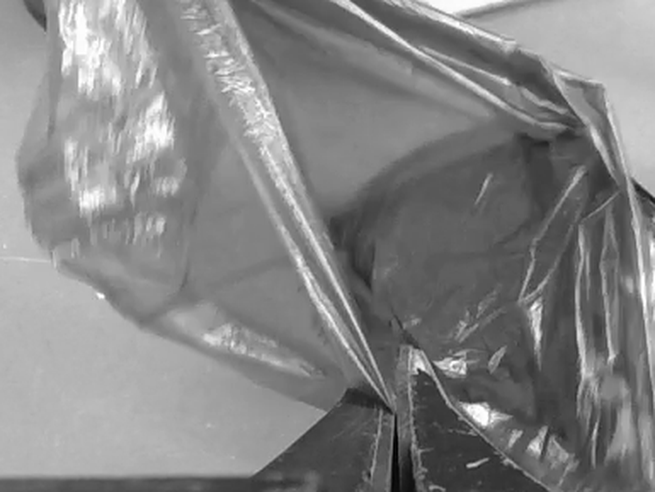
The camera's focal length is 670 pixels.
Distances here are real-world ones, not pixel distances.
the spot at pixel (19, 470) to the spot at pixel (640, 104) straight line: 55.4 cm
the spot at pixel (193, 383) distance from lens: 45.9 cm
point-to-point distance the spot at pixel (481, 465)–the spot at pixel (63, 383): 43.6 cm
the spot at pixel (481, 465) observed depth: 8.2 cm
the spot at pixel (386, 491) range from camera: 7.7 cm
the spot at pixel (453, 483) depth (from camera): 7.4 cm
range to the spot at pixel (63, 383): 46.4 cm
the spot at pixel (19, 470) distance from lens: 43.6 cm
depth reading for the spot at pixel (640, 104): 56.0 cm
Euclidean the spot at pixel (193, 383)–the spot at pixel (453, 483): 40.4 cm
